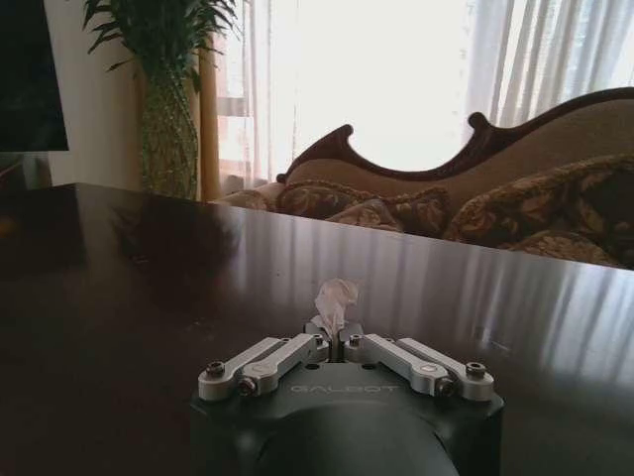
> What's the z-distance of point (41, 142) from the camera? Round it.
About 200 cm
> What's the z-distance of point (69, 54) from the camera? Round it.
About 224 cm
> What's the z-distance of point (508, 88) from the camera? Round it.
About 197 cm
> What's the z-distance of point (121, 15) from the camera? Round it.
About 179 cm
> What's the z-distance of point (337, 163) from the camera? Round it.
About 178 cm
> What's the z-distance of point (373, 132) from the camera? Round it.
About 229 cm
